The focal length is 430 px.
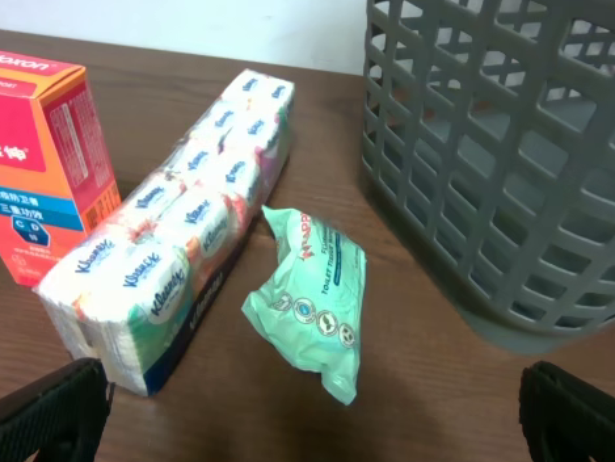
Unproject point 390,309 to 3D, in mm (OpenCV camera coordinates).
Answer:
(57, 54, 294)

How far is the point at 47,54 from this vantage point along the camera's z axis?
54.8 cm

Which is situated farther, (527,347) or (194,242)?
(527,347)

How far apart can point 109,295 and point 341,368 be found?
0.121 m

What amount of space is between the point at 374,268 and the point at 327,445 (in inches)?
5.36

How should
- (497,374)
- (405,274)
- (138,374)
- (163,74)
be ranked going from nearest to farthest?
1. (138,374)
2. (497,374)
3. (405,274)
4. (163,74)

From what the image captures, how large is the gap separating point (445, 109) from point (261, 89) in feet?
0.619

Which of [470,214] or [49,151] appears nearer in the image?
[49,151]

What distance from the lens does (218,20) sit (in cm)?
56.0

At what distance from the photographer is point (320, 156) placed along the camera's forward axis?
1.403ft

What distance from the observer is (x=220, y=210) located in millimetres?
263

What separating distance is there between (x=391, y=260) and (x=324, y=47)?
1.188 feet

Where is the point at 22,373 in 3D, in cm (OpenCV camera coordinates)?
(-15.9, 8.0, 23.8)

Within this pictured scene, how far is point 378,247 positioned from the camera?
0.338m

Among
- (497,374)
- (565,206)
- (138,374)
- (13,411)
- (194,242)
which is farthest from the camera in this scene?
(497,374)

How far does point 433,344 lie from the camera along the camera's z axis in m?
0.275

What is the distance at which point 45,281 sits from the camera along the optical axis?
200 millimetres

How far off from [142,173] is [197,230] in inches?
6.67

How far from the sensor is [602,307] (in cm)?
23.1

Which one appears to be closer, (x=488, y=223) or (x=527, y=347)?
(x=488, y=223)

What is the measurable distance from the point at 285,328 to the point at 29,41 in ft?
1.933

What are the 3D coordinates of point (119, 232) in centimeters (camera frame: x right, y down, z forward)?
(-10.0, 0.1, 22.9)

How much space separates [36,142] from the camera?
20.0 cm
